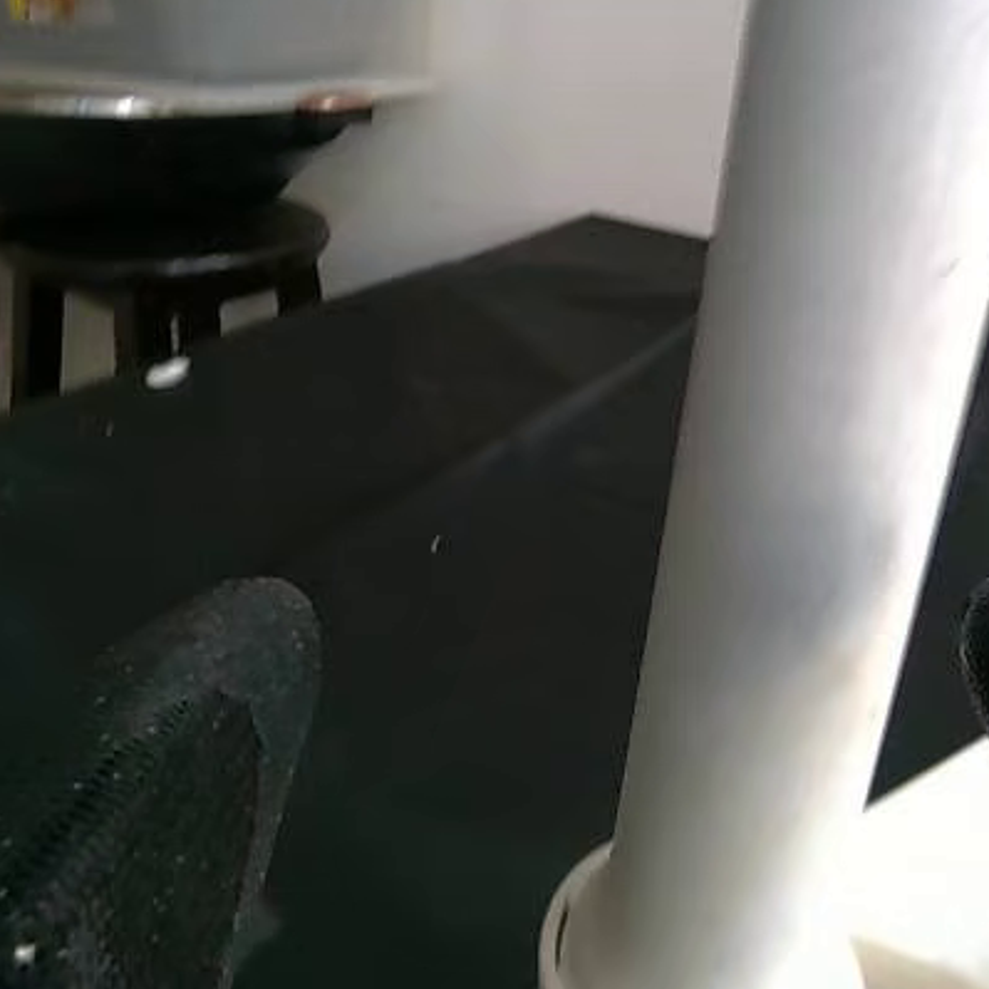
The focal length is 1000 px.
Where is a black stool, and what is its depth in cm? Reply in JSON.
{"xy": [154, 261], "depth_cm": 79.5}
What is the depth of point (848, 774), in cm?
11.2
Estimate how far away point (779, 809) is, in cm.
11.1
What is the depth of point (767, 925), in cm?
11.7
